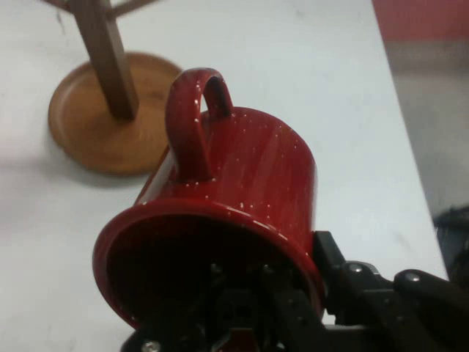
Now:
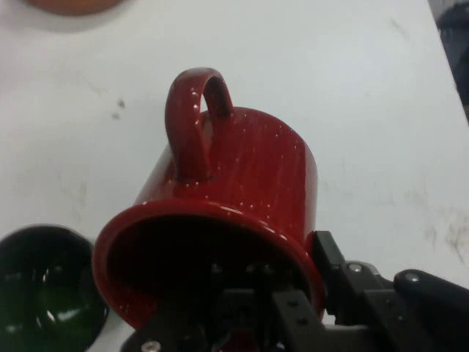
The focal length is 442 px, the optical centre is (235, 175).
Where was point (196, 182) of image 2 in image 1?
moved
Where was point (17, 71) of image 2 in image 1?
[44, 211]
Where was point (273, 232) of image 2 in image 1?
moved
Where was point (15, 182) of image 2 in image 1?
[6, 323]
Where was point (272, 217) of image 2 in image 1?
moved
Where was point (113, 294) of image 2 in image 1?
on the gripper
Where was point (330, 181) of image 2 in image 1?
out of view
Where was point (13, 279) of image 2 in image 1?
out of view
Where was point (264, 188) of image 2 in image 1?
moved
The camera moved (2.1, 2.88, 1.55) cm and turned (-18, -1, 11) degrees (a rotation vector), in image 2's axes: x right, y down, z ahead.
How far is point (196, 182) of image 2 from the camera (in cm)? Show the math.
Same point in image 1: it moved, so can't triangulate
Depth ≈ 13.9 cm
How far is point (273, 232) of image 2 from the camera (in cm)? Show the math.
Same point in image 1: it moved, so can't triangulate
Depth ≈ 13.5 cm
